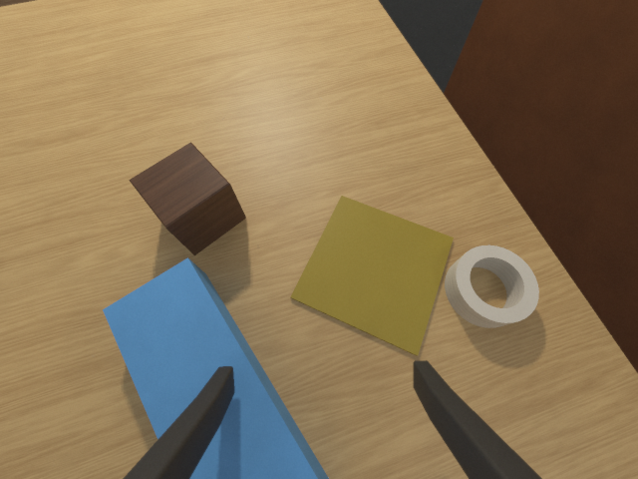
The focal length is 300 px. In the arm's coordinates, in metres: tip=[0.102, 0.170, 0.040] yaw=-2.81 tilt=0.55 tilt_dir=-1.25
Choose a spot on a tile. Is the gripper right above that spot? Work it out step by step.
Tile: at (376, 273)
Spot straight below the gripper: (323, 377)
Offset right in the picture ≈ 0.038 m
Offset up in the picture ≈ 0.062 m
Picture right, in the arm's axes = (cos(yaw), sin(yaw)) = (cos(-2.81), sin(-2.81)) = (-0.946, -0.326)
Picture up, in the arm's axes = (-sin(yaw), cos(yaw)) = (0.326, -0.946)
Move = offset right × picture right + offset up × picture up = 0.038 × (-0.946, -0.326) + 0.062 × (0.326, -0.946) = (-0.016, -0.071) m
Target = tip + move = (0.102, 0.170) + (-0.016, -0.071) = (0.086, 0.099) m
Distance to move = √((-0.016)² + (-0.071)²) = 0.073 m
Lined up (within 0.02 m)? 0.073 ≥ 0.02, so no
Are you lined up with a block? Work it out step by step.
Block: at (181, 358)
Spot straight below the gripper: (323, 377)
Offset right in the picture ≈ -0.072 m
Offset up in the picture ≈ 0.011 m
Picture right, in the arm's axes = (cos(yaw), sin(yaw)) = (cos(-2.81), sin(-2.81)) = (-0.946, -0.326)
Picture up, in the arm's axes = (-sin(yaw), cos(yaw)) = (0.326, -0.946)
Move = offset right × picture right + offset up × picture up = -0.072 × (-0.946, -0.326) + 0.011 × (0.326, -0.946) = (0.072, 0.013) m
Target = tip + move = (0.102, 0.170) + (0.072, 0.013) = (0.174, 0.183) m
Distance to move = √(0.072² + 0.013²) = 0.073 m
Lined up (within 0.02 m)? 0.073 ≥ 0.02, so no
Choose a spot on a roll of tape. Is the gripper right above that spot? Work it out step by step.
Roll of tape: at (512, 281)
Spot straight below the gripper: (323, 377)
Offset right in the picture ≈ 0.124 m
Offset up in the picture ≈ 0.052 m
Picture right, in the arm's axes = (cos(yaw), sin(yaw)) = (cos(-2.81), sin(-2.81)) = (-0.946, -0.326)
Picture up, in the arm's axes = (-sin(yaw), cos(yaw)) = (0.326, -0.946)
Move = offset right × picture right + offset up × picture up = 0.124 × (-0.946, -0.326) + 0.052 × (0.326, -0.946) = (-0.100, -0.090) m
Target = tip + move = (0.102, 0.170) + (-0.100, -0.090) = (0.002, 0.080) m
Distance to move = √((-0.100)² + (-0.090)²) = 0.135 m
Lined up (within 0.02 m)? 0.135 ≥ 0.02, so no
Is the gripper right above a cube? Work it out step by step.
Cube: at (189, 198)
Spot straight below the gripper: (323, 377)
Offset right in the picture ≈ -0.076 m
Offset up in the picture ≈ 0.099 m
Picture right, in the arm's axes = (cos(yaw), sin(yaw)) = (cos(-2.81), sin(-2.81)) = (-0.946, -0.326)
Picture up, in the arm's axes = (-sin(yaw), cos(yaw)) = (0.326, -0.946)
Move = offset right × picture right + offset up × picture up = -0.076 × (-0.946, -0.326) + 0.099 × (0.326, -0.946) = (0.104, -0.069) m
Target = tip + move = (0.102, 0.170) + (0.104, -0.069) = (0.206, 0.101) m
Distance to move = √(0.104² + (-0.069)²) = 0.125 m
Lined up (within 0.02 m)? 0.125 ≥ 0.02, so no
